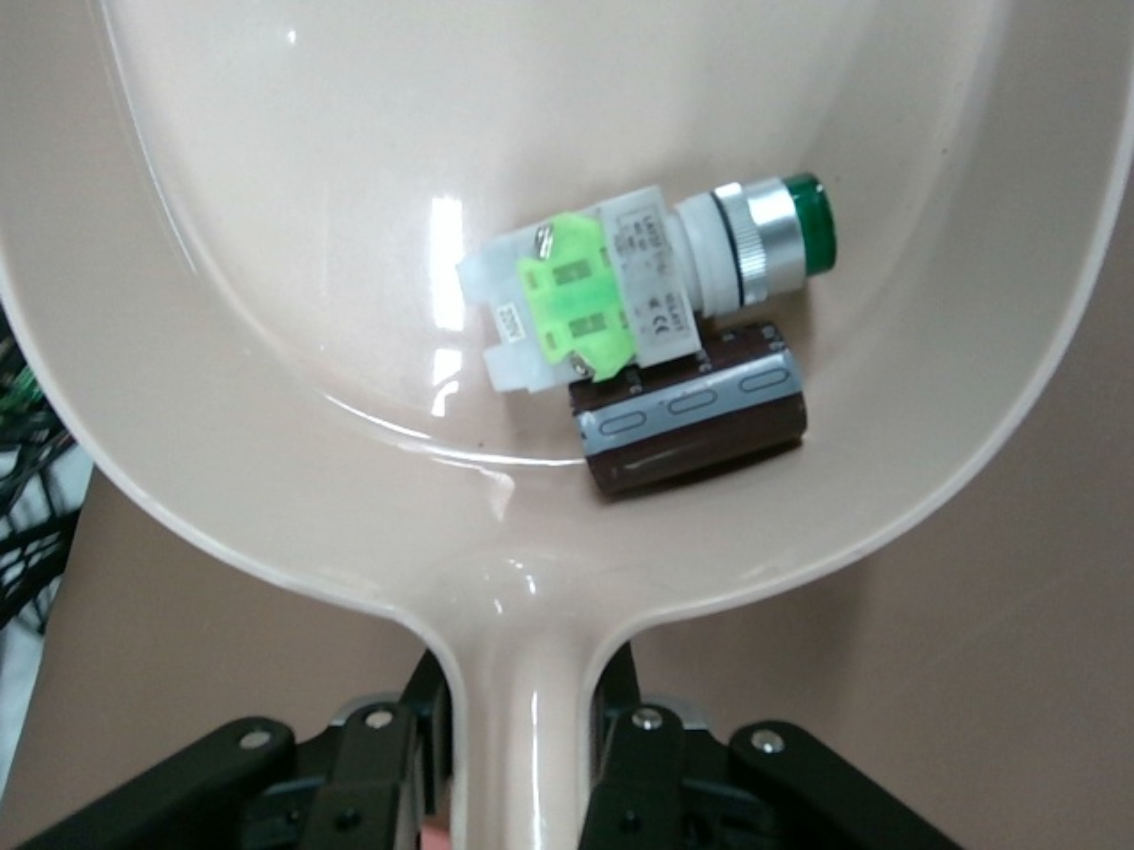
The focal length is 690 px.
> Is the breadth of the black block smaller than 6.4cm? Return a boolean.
True
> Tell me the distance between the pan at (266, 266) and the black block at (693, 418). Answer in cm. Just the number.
11.9
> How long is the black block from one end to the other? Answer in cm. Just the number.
5.7
